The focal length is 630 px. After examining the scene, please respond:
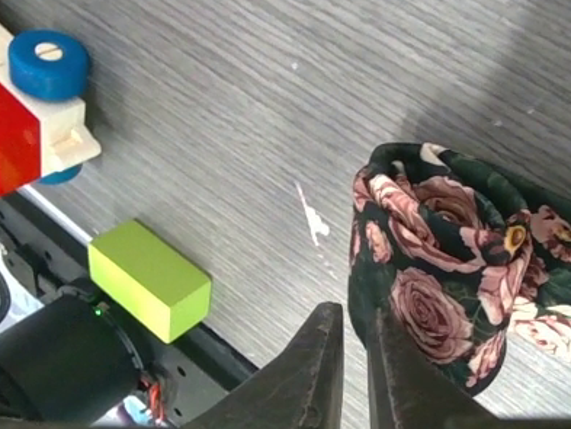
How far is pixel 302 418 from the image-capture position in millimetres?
80

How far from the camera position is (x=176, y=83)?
0.746 ft

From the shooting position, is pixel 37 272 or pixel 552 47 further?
pixel 37 272

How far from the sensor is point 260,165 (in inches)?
8.55

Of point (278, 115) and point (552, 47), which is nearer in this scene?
point (552, 47)

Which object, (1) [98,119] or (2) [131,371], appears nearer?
(1) [98,119]

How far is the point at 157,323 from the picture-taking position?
0.892 feet

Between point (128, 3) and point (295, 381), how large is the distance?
171mm

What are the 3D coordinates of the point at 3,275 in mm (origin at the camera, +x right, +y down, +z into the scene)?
(-175, 39, 419)

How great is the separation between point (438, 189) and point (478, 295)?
2.6 cm

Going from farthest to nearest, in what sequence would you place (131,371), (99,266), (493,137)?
(131,371) > (99,266) > (493,137)

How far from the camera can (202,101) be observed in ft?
0.729

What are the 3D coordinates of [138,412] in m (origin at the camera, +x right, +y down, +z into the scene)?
(-0.079, 0.108, 0.351)

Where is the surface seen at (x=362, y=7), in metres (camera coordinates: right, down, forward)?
(0.020, -0.053, 0.162)

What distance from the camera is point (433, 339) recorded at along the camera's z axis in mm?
136

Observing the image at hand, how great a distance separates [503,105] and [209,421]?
10.4 cm

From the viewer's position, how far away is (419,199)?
0.141m

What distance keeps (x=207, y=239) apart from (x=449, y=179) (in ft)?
0.452

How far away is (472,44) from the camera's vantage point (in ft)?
0.477

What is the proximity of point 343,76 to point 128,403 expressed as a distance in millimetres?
246

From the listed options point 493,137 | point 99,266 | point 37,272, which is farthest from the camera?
point 37,272

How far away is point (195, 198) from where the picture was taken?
0.253 m

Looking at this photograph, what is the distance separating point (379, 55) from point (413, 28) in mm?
13
